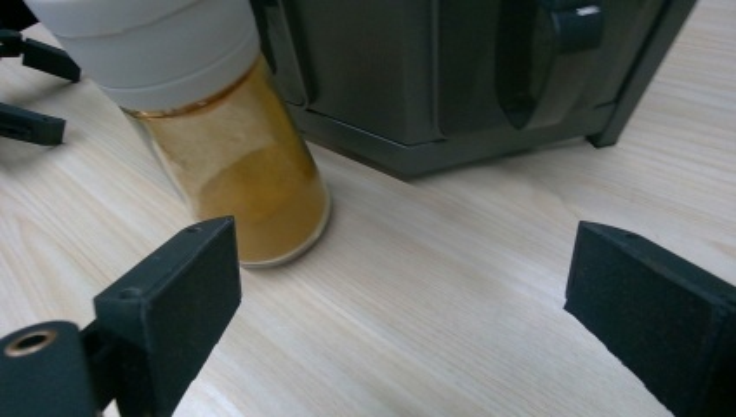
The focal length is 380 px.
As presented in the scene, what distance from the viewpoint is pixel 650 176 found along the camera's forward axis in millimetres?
160

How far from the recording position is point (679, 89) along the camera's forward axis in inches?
7.49

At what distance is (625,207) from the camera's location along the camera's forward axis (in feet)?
0.50

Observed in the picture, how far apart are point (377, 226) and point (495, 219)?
0.161ft

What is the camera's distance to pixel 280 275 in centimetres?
15.2

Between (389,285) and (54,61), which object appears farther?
(54,61)

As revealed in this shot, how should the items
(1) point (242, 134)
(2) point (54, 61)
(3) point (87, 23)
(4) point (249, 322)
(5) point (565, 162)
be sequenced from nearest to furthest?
1. (3) point (87, 23)
2. (1) point (242, 134)
3. (4) point (249, 322)
4. (5) point (565, 162)
5. (2) point (54, 61)

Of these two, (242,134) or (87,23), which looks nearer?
(87,23)

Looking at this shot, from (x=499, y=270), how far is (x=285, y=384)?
87mm

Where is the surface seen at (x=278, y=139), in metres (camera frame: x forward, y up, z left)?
(0.128, 0.024, 0.030)

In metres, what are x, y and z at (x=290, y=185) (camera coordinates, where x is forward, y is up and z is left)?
(0.137, 0.009, 0.027)

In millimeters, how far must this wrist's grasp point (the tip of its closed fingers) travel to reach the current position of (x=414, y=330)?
40

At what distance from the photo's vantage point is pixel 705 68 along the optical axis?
19.8cm

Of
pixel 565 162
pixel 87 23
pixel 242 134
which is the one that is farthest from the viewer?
pixel 565 162

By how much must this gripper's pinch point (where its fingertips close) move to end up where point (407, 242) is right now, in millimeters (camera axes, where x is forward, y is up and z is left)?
(42, -5, -8)

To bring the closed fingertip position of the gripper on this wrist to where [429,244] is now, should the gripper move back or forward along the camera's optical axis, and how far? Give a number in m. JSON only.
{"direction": "forward", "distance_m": 0.040}

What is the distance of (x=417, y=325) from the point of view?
0.436 feet

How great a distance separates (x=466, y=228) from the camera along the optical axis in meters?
0.15

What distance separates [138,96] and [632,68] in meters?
0.17

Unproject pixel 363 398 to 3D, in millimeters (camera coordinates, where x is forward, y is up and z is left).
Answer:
(120, -61, 1)

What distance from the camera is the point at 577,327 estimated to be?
0.412ft

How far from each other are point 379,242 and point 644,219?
105 mm

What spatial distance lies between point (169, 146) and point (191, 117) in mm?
14

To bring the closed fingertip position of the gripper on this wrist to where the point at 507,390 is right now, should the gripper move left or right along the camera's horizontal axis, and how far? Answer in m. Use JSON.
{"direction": "right", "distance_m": 0.035}

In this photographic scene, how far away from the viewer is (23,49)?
295mm

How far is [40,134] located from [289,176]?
0.752ft

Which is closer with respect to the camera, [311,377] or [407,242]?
[311,377]
